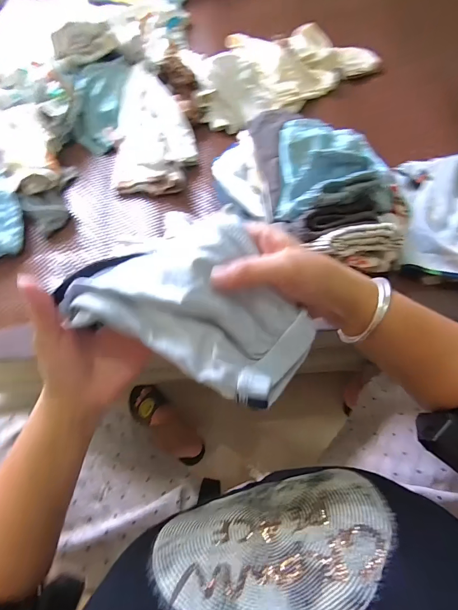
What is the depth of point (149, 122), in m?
0.599
